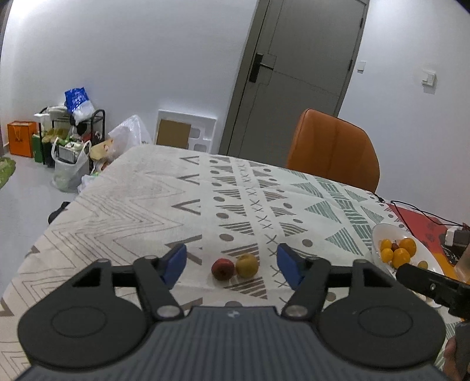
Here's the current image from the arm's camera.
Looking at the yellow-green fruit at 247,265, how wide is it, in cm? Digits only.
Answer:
2.7
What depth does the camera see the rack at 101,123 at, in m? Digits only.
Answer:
1.477
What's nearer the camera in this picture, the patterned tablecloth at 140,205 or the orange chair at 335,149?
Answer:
patterned tablecloth
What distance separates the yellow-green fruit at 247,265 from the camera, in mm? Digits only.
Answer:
228
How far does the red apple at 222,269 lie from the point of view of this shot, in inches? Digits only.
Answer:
8.6
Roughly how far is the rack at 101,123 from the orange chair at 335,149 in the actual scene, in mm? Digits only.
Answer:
1685
